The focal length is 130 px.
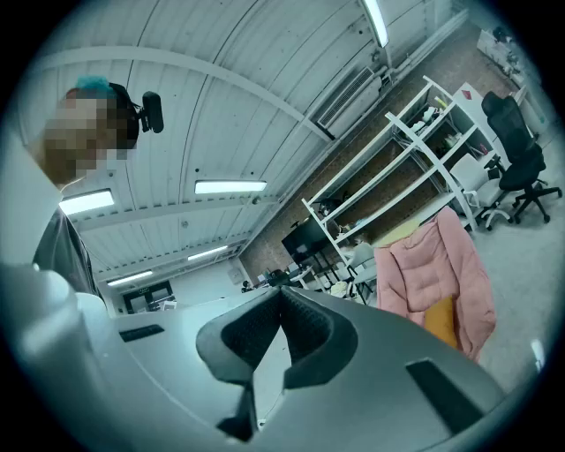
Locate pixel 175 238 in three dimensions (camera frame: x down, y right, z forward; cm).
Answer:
(38.1, -265.8, 279.5)

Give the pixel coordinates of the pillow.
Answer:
[440,323]

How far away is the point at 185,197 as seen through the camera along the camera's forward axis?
2.032 m

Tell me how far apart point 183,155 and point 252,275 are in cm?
533.2

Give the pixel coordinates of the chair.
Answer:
(436, 259)

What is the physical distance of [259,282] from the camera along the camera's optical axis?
17.092 feet

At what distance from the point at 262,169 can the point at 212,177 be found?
99.5cm

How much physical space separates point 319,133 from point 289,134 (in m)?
0.594

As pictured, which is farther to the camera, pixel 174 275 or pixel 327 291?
pixel 174 275

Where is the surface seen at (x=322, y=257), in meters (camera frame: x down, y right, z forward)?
(0.778, 0.924, 2.948)

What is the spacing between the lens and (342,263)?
2879 millimetres

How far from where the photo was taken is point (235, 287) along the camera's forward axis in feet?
16.397

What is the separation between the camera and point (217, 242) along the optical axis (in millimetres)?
4181

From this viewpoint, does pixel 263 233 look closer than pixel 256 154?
No

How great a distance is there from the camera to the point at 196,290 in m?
4.151

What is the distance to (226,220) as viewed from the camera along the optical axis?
351.1 cm

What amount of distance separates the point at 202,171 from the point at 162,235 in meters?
1.868

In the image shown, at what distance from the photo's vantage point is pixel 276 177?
3135 mm

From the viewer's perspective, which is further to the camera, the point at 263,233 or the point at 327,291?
the point at 263,233
